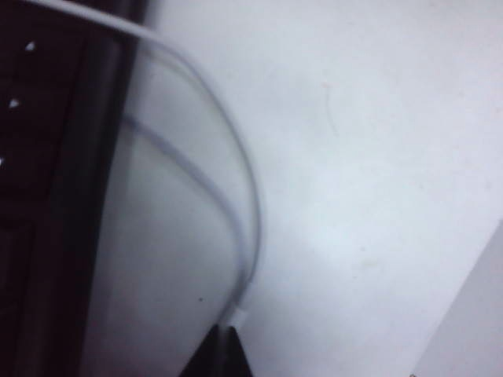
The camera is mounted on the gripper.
Question: How far from the tips of my gripper is the keyboard at 65,66, in meters?
Answer: About 0.106 meters

